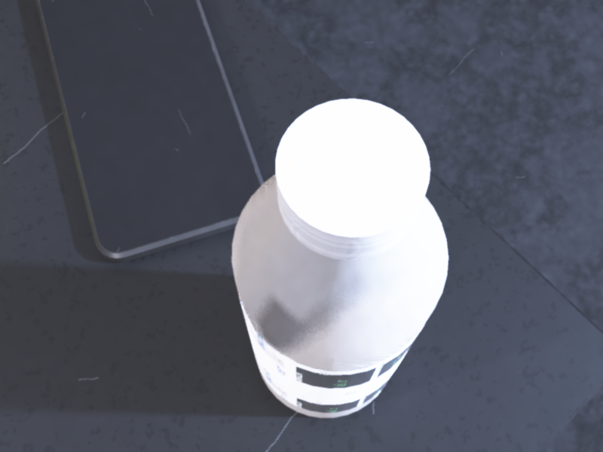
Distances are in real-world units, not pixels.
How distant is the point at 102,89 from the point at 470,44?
880 millimetres

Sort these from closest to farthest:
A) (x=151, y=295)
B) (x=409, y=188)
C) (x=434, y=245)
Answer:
(x=409, y=188)
(x=434, y=245)
(x=151, y=295)

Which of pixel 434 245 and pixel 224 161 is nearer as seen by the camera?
pixel 434 245

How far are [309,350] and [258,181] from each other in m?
0.14

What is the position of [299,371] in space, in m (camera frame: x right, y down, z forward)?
(-0.001, 0.041, 0.199)

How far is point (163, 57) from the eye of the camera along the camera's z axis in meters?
0.33

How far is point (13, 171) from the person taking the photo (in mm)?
315

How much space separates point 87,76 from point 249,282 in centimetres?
19.1

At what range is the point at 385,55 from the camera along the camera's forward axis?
3.581 ft

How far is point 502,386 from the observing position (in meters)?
0.28

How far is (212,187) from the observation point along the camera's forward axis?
303 mm

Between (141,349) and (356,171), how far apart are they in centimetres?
17.5

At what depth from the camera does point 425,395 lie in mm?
279

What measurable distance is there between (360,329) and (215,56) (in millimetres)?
199

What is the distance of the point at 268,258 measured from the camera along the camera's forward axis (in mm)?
164

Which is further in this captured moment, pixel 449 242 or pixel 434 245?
pixel 449 242

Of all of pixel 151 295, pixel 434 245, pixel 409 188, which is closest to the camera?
pixel 409 188

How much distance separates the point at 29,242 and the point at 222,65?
0.12 meters

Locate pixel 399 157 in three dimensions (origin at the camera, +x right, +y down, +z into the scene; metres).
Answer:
(0.019, -0.013, 0.140)

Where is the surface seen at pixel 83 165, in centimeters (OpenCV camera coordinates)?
(-9.4, -2.6, 30.7)

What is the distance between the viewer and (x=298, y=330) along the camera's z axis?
169mm

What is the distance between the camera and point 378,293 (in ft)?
0.52
